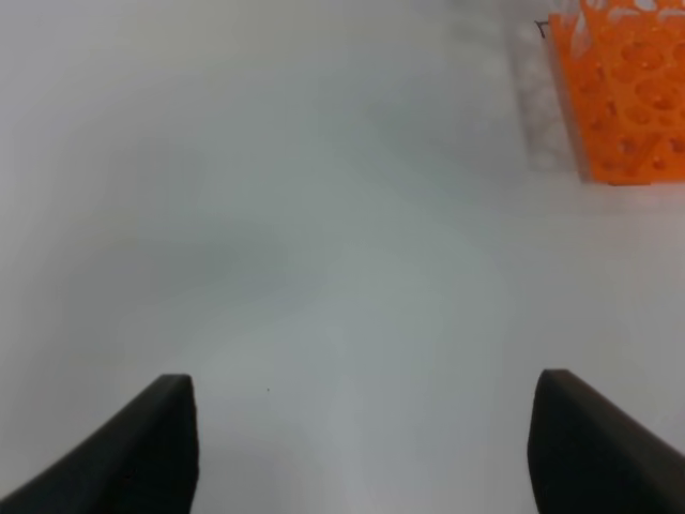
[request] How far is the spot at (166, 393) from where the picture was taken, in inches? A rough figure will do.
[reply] The spot at (166, 393) is at a depth of 4 in.
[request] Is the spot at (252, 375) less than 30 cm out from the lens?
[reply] no
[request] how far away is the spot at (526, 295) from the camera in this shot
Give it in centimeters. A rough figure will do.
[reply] Measured from the camera, the spot at (526, 295) is 40 cm away.
